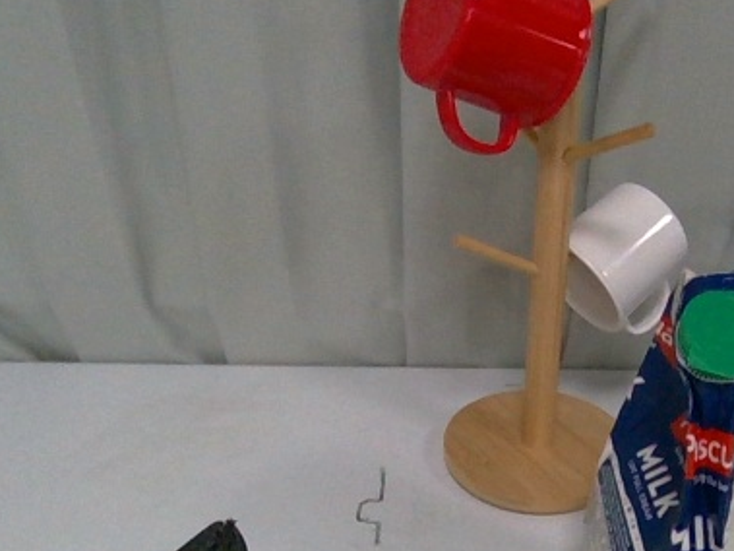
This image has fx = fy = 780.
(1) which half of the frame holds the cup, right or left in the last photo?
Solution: right
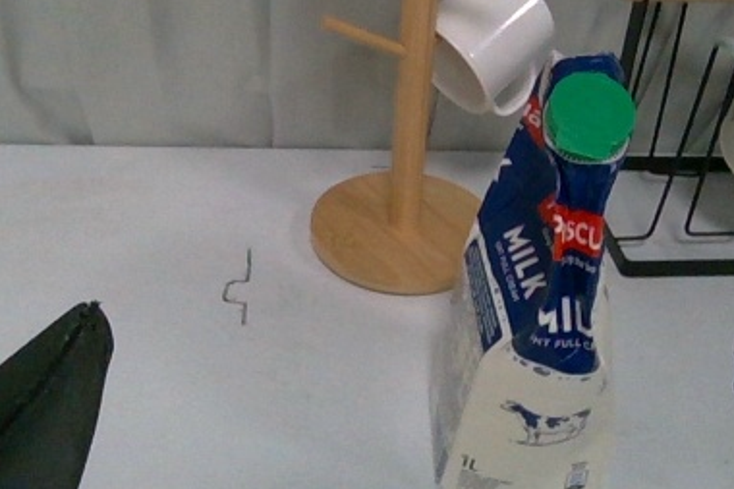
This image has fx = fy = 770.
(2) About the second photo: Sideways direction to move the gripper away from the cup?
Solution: left
